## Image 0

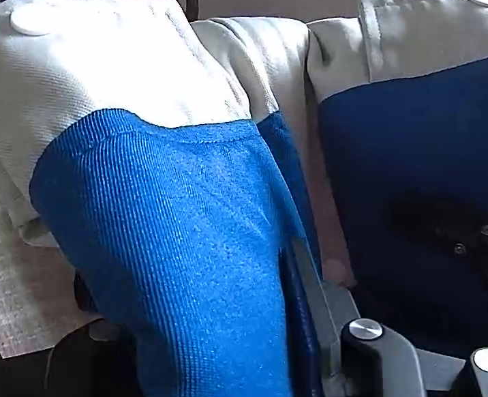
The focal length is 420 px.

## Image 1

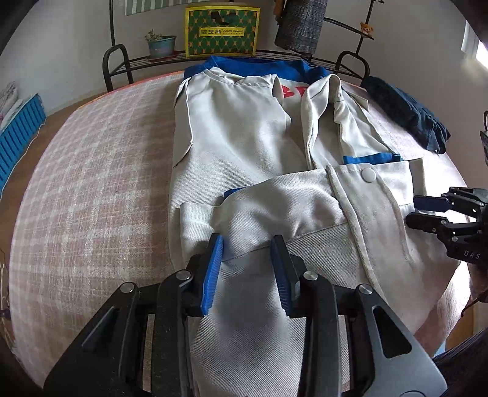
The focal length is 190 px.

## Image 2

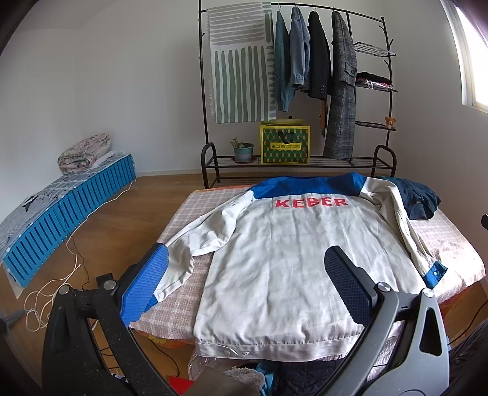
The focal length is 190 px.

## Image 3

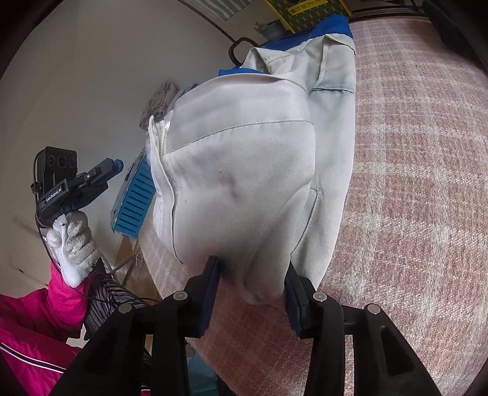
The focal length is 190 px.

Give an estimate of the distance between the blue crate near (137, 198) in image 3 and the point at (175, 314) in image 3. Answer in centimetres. 187cm.
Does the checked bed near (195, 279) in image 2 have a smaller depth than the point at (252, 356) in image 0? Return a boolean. False
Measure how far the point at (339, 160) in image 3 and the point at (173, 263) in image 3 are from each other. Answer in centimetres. 22cm.
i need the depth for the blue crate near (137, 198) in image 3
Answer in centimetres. 161cm.
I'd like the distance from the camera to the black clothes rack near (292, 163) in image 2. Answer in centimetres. 125cm.
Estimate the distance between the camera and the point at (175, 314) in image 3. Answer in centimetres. 6cm.
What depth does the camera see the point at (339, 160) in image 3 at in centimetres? 12cm.
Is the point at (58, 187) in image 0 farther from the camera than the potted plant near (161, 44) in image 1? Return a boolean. False
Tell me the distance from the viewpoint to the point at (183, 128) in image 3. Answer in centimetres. 13cm.
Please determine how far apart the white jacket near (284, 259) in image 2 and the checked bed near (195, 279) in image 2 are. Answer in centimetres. 23cm.
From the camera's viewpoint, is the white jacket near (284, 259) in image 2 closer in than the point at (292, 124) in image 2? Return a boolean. True
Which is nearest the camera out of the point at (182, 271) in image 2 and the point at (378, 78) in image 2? The point at (182, 271) in image 2.
